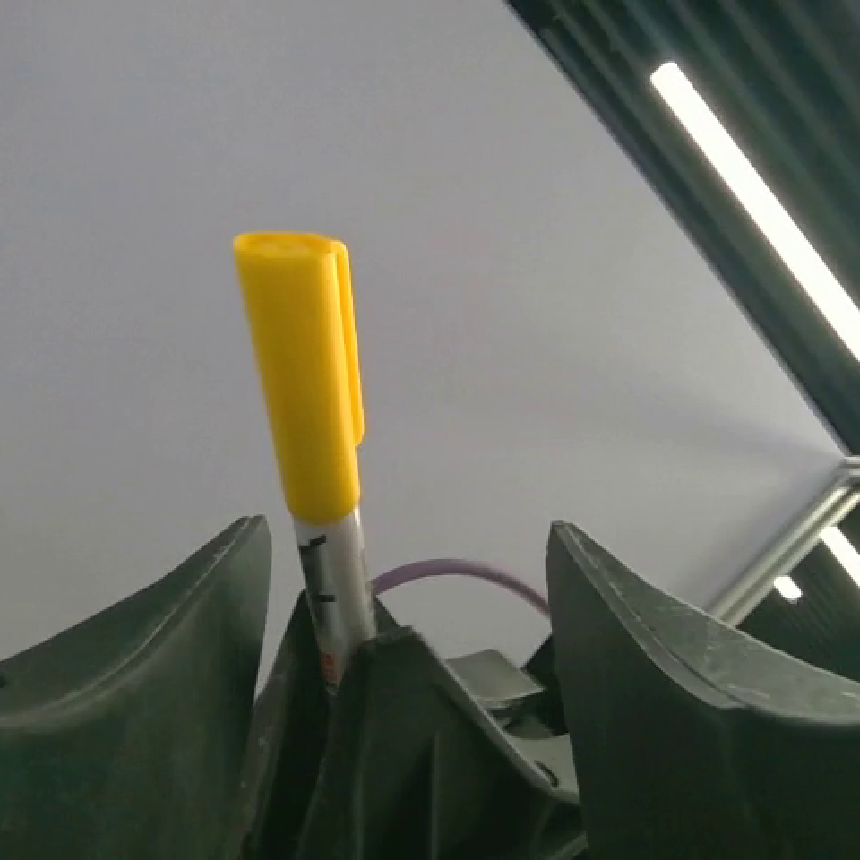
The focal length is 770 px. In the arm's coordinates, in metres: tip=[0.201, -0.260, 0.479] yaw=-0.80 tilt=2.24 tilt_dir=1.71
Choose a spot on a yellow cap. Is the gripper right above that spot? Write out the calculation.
Yellow cap: pixel (294, 264)
Spot straight below the gripper: (306, 637)
Offset right in the image ≈ -0.027 m
Offset up in the image ≈ -0.068 m (as if seen from straight overhead; perspective puts the point's pixel above the landing spot)
Image right, in the arm's axes = (cos(yaw), sin(yaw)) = (cos(-0.80), sin(-0.80)) = (0.697, -0.717)
Image up, in the arm's axes = (-sin(yaw), cos(yaw)) = (0.717, 0.697)
Move = offset right × image right + offset up × image up = -0.027 × (0.697, -0.717) + (-0.068) × (0.717, 0.697) = (-0.068, -0.028) m
Target = tip + move = (0.201, -0.260) + (-0.068, -0.028) = (0.133, -0.288) m
Length of the move = √((-0.068)² + (-0.028)²) = 0.074 m
Lined up (within 0.02 m)? 0.074 ≥ 0.02, so no
